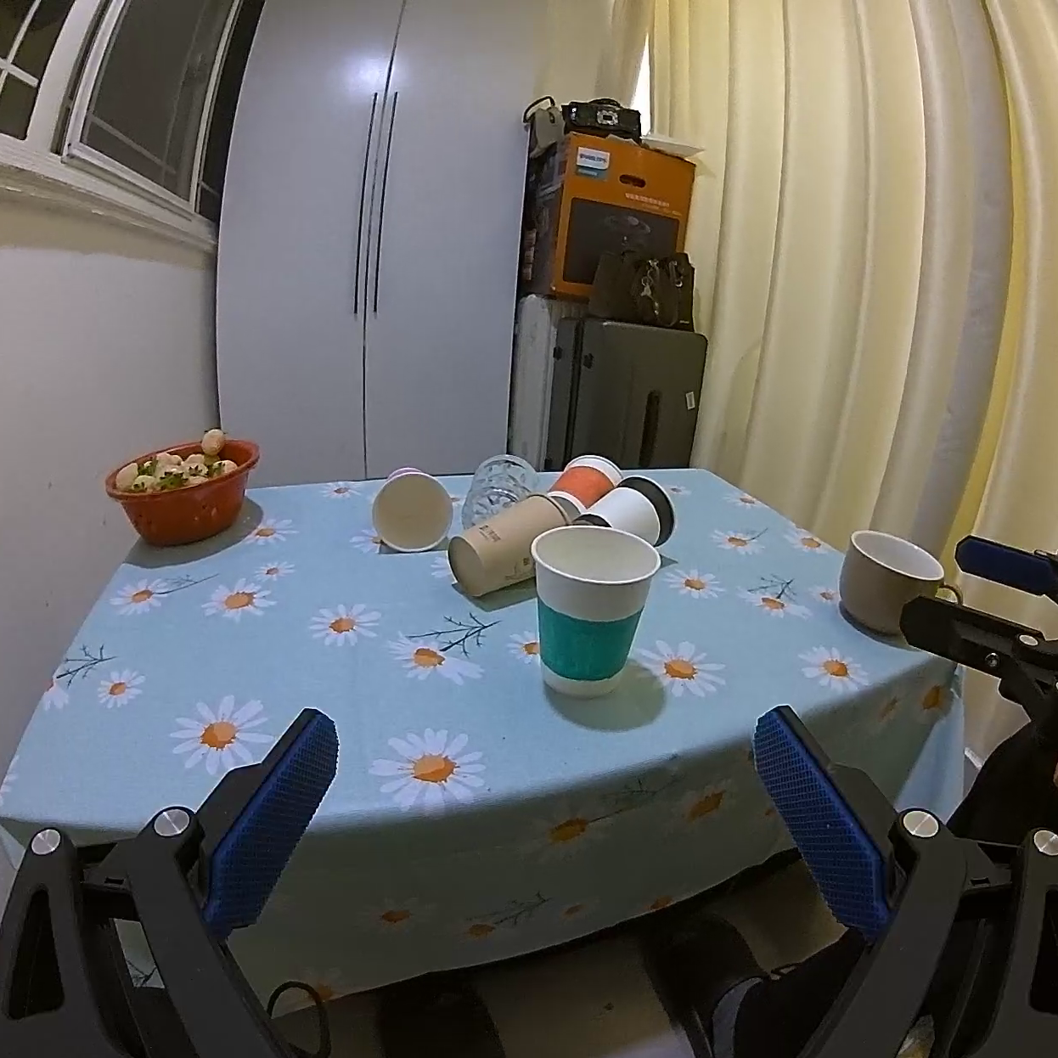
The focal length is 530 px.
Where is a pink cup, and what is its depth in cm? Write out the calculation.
Location: (413, 512)
Endpoints: (412, 469), (412, 552)
Span in the image = 552 - 469 = 83 px
True span ~ 7.7 cm
Depth = focal length * true span / span in the image = 530 * 7.7 / 83 = 49.2 cm
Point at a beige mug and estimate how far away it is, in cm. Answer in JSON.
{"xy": [883, 580], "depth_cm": 38.4}
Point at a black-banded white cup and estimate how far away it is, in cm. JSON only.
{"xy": [628, 514], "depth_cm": 45.9}
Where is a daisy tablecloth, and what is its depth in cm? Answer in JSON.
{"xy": [293, 646], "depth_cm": 33.8}
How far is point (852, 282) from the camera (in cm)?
90.6
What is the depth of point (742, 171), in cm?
106.7
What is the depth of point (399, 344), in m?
1.555
